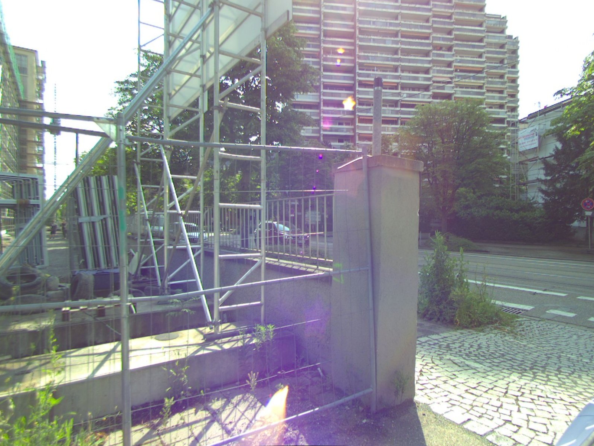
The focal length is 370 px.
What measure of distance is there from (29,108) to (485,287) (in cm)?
982

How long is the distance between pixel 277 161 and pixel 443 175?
1882 cm

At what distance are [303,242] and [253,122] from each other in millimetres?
1318

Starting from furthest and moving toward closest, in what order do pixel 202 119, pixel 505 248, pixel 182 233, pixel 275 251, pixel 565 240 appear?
pixel 565 240, pixel 505 248, pixel 182 233, pixel 275 251, pixel 202 119

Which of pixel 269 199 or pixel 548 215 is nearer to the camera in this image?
pixel 269 199

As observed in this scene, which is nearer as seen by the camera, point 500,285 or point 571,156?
point 500,285

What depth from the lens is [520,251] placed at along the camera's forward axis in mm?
19728

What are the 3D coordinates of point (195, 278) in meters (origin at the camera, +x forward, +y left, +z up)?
(6.32, 1.73, -0.91)

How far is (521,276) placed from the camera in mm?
10416

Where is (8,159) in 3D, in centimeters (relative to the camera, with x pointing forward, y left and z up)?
(5109, 3939, 838)

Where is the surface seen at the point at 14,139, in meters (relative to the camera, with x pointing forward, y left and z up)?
(58.77, 44.34, 12.68)

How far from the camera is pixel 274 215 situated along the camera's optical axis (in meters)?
4.35

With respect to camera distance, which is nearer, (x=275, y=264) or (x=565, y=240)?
(x=275, y=264)

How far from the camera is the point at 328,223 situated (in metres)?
3.18

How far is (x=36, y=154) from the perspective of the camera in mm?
60366

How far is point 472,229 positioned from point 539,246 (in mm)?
6245

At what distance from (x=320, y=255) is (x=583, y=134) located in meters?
25.8

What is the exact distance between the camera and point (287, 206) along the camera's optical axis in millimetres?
4075

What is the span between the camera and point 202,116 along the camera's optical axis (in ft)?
12.0

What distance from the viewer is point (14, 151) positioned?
58.7 meters

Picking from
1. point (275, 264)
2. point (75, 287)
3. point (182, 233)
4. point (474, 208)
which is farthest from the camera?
point (474, 208)

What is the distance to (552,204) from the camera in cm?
2370

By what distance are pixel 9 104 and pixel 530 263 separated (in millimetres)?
15816
